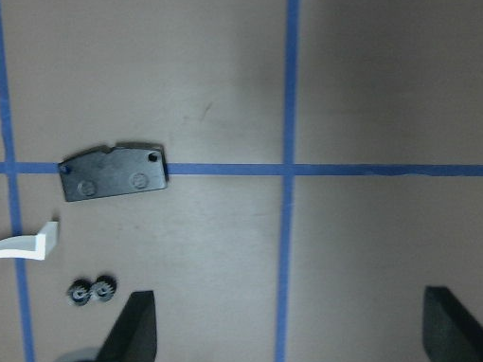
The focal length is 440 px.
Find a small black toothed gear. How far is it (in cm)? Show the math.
Position in the image: (103, 288)
Endpoints: (99, 300), (107, 276)
Span in pixels = √((107 - 99)² + (300 - 276)²) = 25 px
Real span ≈ 2.2 cm
Depth = focal length × real span / span in pixels = 440 × 2.2 / 25 = 38.7 cm
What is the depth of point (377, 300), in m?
0.403
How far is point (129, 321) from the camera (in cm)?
12.4
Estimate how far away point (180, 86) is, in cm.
36.4
